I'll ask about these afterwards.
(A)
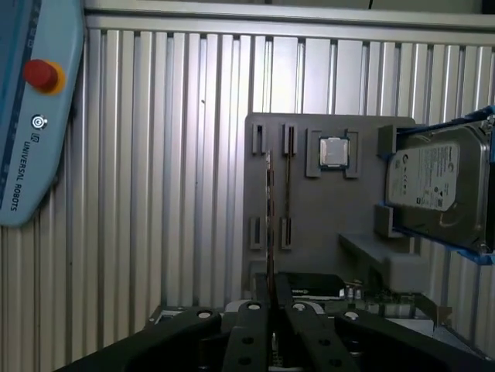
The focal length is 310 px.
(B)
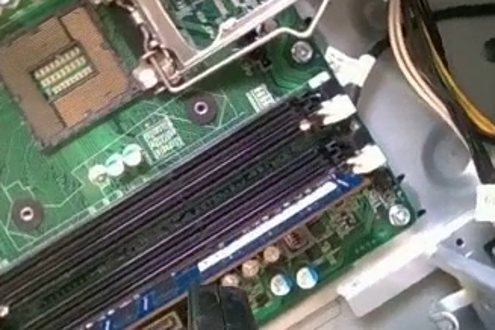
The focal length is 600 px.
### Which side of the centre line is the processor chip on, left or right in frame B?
Left.

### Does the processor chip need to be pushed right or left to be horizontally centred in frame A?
Left.

